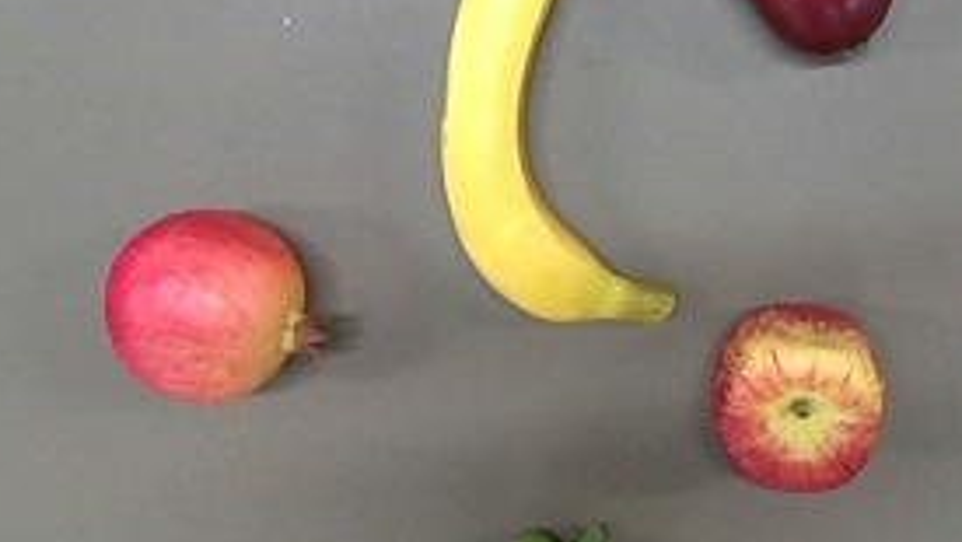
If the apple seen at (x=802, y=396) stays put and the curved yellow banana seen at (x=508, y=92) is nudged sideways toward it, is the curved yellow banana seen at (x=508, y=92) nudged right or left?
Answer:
right
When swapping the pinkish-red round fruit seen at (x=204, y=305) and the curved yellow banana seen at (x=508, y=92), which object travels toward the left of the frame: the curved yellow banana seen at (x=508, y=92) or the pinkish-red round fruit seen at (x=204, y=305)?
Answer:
the curved yellow banana
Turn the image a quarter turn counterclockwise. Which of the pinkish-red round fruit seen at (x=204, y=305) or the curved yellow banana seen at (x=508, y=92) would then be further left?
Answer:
the curved yellow banana
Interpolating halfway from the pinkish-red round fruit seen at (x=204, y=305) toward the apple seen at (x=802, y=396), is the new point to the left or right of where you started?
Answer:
right
